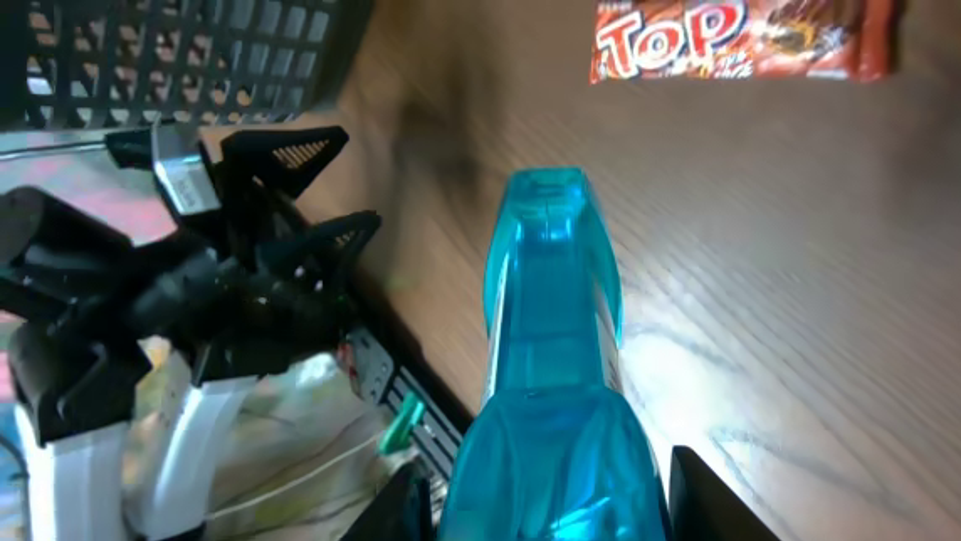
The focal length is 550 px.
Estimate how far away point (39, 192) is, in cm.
32.0
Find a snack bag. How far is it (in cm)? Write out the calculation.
Position in the image: (662, 39)
Edges: (595, 42), (887, 42)
Size in the image = 887 - 595 = 292 px
Physical size ~ 16.1 cm
Distance from the camera = focal length * physical size / size in the image = 550 * 16.1 / 292 = 30.3 cm
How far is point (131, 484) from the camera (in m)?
0.47
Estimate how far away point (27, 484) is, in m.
0.38
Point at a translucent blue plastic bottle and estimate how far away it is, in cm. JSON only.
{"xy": [550, 538], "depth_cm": 7.4}
